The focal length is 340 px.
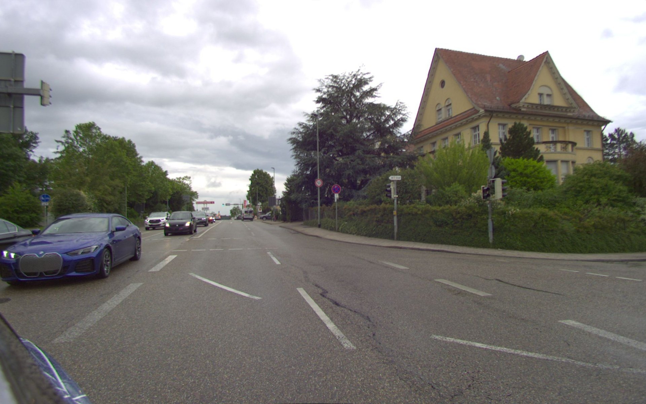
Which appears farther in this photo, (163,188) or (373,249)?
(163,188)

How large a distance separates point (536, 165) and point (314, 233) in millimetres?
15212

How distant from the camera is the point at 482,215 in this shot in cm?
1539

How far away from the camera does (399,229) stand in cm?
1697

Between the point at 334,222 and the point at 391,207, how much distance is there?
6028mm

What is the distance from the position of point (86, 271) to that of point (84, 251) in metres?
0.46

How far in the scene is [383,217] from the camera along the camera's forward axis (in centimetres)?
1803

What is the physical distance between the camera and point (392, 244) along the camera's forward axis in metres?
15.0

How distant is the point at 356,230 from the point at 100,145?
3050 centimetres

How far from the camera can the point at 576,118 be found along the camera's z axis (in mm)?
30334

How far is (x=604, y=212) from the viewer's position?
1539 cm

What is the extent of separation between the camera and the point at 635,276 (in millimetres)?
7636

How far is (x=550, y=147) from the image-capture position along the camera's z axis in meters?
30.2

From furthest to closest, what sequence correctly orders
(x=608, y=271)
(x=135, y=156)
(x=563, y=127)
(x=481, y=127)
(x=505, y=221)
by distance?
(x=135, y=156) > (x=563, y=127) > (x=481, y=127) > (x=505, y=221) > (x=608, y=271)

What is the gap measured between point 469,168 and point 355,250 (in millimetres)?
10374

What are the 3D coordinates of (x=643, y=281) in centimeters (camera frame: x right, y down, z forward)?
(681, 164, 703)

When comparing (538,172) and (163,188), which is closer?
(538,172)

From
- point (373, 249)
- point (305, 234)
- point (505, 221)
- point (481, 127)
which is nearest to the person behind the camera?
point (373, 249)

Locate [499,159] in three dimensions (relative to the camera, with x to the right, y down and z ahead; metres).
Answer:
(12.34, -2.72, 22.82)

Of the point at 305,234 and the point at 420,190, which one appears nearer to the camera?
the point at 420,190

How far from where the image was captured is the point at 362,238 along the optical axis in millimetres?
17832

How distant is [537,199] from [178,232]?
22.0 metres

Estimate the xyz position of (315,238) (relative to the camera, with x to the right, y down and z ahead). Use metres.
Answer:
(-0.16, 2.03, 18.79)
